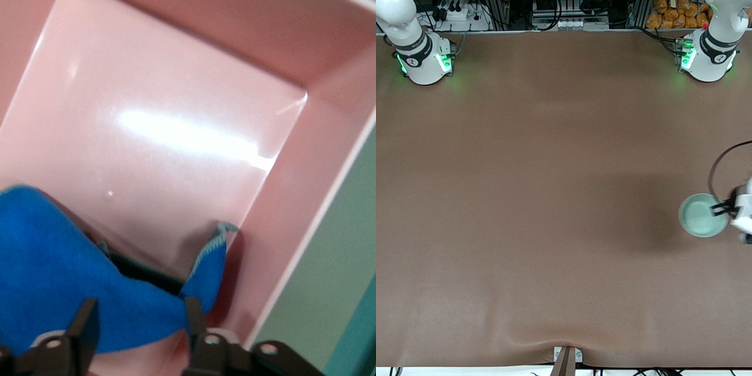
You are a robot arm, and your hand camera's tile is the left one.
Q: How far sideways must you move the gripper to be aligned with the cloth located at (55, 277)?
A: 6.3 cm to the left, more or less.
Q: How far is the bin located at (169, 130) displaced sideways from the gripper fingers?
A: Best guess: 1.7 cm to the right.
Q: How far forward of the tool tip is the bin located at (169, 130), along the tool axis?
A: Around 10.6 cm forward.
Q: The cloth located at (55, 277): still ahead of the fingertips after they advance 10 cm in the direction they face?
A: no
